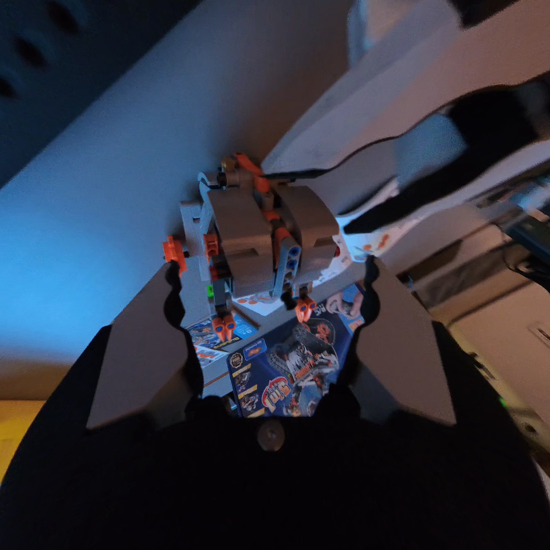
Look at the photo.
(1) Give me the direct distance from the model @ (x=256, y=238) to the spot at (x=484, y=122).
A. 0.12 meters
B. 0.06 meters
Solution: A
(2) Please compute the straight-line distance between the spot at (x=533, y=170) and the spot at (x=82, y=207).
A. 0.28 meters
B. 0.15 meters
Solution: A
(3) is the model @ (x=256, y=238) closer than 0.07 meters to the camera
A. No
B. Yes
Solution: A
(4) Find the distance between the spot at (x=533, y=170) and the camera.
A. 0.16 meters
B. 0.24 meters
C. 0.11 meters
Solution: C
